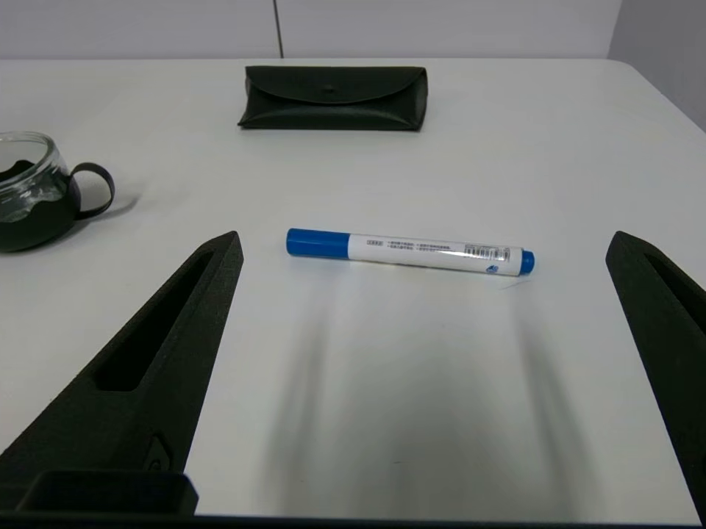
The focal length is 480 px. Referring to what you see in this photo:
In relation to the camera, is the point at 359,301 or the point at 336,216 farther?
the point at 336,216

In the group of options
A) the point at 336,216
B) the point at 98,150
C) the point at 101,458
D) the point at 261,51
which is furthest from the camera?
the point at 261,51

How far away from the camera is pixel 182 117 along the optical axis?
481 mm

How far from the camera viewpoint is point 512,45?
582 millimetres

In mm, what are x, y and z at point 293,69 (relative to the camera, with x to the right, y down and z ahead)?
(-58, -195, 479)

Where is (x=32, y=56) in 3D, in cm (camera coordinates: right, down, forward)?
(-40.4, -26.3, 62.1)

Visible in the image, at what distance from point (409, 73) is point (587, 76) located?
23.8 centimetres

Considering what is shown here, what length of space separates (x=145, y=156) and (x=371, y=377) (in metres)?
0.301

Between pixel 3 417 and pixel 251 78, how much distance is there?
1.127ft

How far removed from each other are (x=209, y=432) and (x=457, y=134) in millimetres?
335

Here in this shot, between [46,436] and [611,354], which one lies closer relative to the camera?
[46,436]

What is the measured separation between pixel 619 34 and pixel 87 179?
603 millimetres

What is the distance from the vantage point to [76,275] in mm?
313

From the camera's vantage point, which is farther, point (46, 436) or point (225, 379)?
point (225, 379)

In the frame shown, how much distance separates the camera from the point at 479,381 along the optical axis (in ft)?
0.793

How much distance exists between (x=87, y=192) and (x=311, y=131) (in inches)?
7.63

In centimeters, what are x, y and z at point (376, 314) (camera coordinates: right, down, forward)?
(1.4, 2.9, 27.8)

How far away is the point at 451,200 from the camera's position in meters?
0.360

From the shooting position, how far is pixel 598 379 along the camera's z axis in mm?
239

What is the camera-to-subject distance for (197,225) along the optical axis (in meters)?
0.348

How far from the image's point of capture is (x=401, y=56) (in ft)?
1.965

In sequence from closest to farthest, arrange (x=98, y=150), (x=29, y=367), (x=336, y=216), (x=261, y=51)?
(x=29, y=367), (x=336, y=216), (x=98, y=150), (x=261, y=51)

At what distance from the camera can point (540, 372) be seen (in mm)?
243
